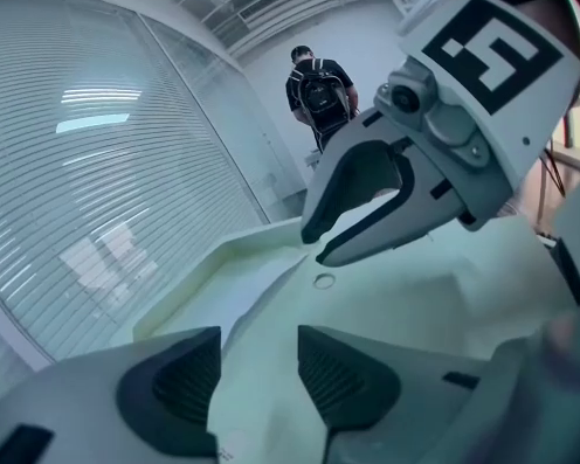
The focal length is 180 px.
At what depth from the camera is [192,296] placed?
260mm

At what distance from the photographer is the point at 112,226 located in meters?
0.267

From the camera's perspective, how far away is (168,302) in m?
0.221

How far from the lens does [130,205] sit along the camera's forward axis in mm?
319

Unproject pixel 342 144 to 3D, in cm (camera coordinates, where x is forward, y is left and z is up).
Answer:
(13.1, -4.1, 6.7)

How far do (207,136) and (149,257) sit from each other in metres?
0.657

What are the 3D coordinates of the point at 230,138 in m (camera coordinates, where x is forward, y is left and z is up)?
(0.919, 0.321, 0.545)

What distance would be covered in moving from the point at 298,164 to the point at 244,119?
1333 millimetres

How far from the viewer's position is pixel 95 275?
206 mm

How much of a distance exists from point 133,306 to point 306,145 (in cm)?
261.1

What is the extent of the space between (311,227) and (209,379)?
12.1cm

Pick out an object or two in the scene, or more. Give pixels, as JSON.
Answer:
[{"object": "person", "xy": [318, 91]}, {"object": "sheet", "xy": [269, 437]}]

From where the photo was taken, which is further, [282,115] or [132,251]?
[282,115]

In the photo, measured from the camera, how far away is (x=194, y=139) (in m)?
0.633

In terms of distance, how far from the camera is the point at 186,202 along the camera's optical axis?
0.500m

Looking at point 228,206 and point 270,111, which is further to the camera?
point 270,111

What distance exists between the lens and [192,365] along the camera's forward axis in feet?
0.174
